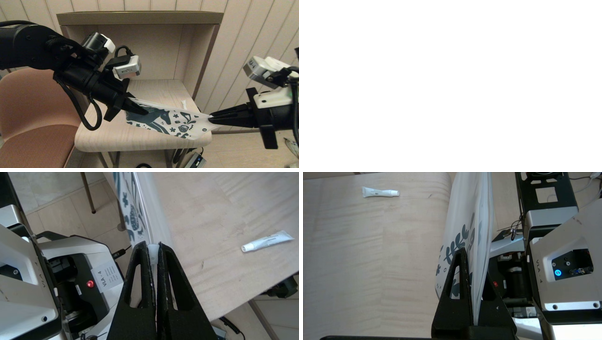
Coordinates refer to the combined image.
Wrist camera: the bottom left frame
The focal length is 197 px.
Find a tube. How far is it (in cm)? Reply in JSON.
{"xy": [267, 241], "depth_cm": 25.9}
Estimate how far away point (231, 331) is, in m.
1.005
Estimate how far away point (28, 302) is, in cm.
30.5
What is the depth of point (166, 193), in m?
0.293
